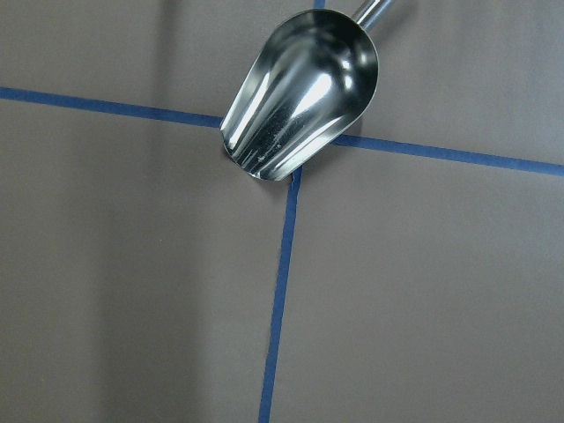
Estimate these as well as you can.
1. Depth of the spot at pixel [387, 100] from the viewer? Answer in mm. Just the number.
373
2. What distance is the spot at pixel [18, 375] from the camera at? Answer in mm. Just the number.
363
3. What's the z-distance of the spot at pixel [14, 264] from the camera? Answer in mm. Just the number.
360
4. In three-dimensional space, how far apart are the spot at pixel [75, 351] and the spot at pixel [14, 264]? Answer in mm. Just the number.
94
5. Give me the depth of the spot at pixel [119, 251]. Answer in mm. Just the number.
365
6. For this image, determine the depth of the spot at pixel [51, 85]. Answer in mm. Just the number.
357
